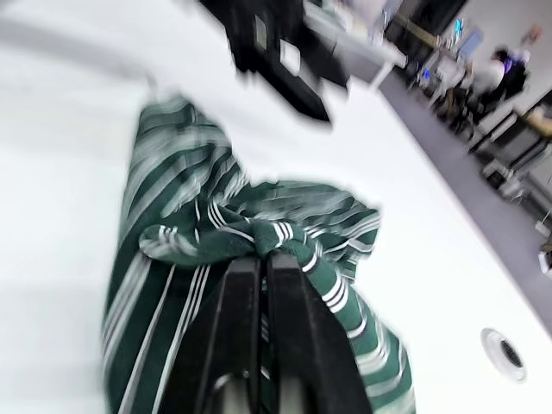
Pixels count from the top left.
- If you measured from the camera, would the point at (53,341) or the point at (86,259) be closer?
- The point at (53,341)
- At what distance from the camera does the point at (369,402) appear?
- Roughly 5.1 cm
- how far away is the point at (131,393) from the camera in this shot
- Roughly 10.9 cm
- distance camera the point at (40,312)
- Roughly 13.0 cm
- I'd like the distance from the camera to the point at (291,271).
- Roughly 7.6 cm
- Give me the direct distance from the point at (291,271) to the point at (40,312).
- Roughly 13.7 cm
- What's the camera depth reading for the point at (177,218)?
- Roughly 16.7 cm
